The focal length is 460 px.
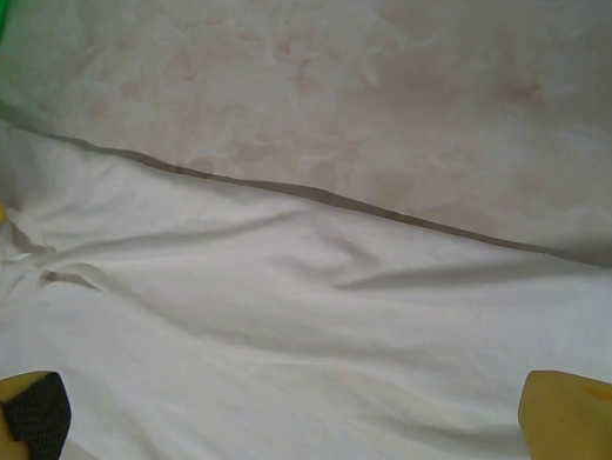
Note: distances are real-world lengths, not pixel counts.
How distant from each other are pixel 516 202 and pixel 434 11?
0.384 feet

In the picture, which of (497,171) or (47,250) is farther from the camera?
(47,250)

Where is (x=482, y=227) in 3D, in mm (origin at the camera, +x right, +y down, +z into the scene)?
(88, -1, 233)

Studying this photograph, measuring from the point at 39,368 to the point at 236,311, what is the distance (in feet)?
0.746

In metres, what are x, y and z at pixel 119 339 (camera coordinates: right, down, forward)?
(-0.146, 0.085, 0.356)

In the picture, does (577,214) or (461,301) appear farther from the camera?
(461,301)

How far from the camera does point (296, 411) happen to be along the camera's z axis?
0.274 m

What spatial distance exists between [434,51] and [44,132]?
0.377 m

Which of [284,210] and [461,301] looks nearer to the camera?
[461,301]

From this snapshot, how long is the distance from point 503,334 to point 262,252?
5.76 inches

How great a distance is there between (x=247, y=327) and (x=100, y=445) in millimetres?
171

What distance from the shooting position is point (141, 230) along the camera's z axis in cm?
35.1

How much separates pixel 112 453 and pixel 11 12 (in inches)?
18.91

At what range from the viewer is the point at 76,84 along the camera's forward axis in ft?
1.382

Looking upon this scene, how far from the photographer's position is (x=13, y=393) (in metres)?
0.079

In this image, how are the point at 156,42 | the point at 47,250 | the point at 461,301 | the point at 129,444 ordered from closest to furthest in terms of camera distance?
1. the point at 461,301
2. the point at 129,444
3. the point at 156,42
4. the point at 47,250

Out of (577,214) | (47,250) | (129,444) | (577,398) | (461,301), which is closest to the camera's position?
(577,398)

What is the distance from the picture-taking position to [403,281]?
250mm

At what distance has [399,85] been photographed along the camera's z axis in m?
0.262

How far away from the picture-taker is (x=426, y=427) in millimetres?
236

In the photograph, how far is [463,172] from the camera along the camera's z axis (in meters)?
0.240

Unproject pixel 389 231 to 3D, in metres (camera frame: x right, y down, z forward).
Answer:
(0.046, 0.001, 0.255)

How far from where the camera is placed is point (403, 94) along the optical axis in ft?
0.855
